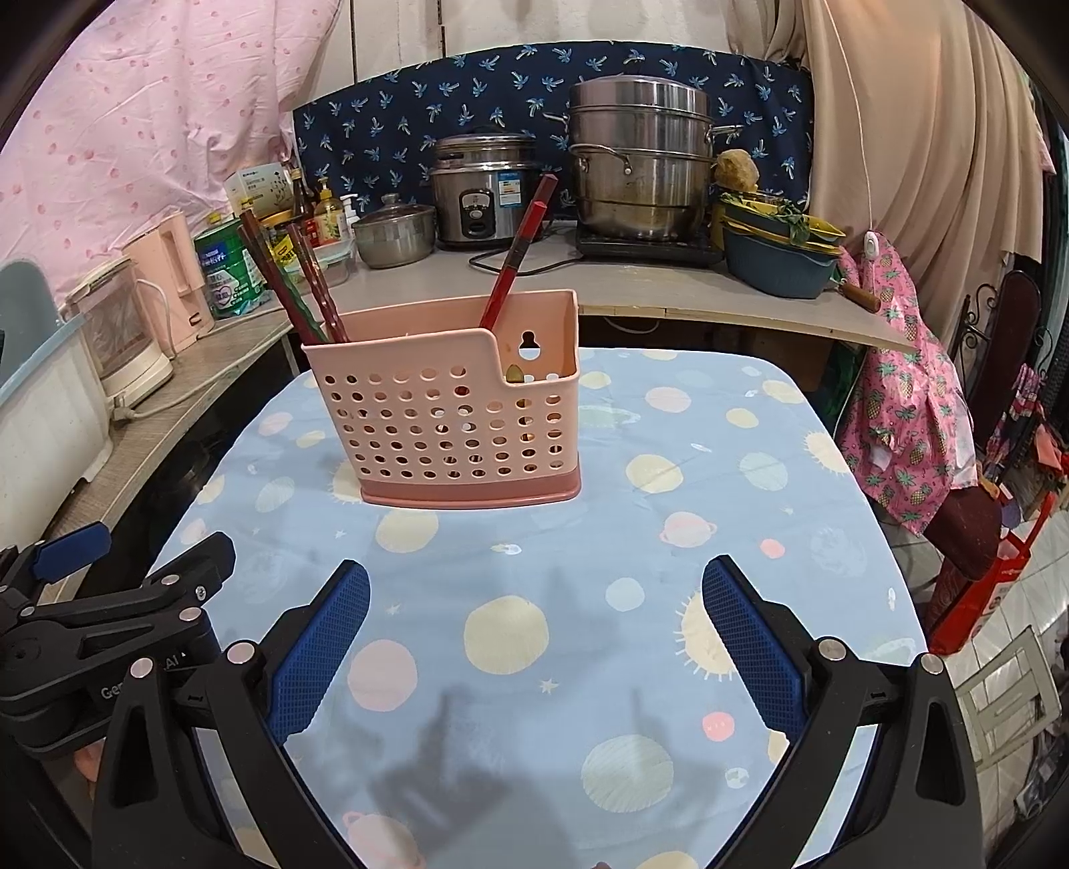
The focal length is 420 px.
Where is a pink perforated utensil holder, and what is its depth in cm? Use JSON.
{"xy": [432, 426], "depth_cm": 27.5}
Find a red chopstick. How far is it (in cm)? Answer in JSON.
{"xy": [547, 185], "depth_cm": 18.6}
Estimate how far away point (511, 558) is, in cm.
28.0
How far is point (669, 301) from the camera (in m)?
0.558
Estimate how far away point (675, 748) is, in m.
0.172
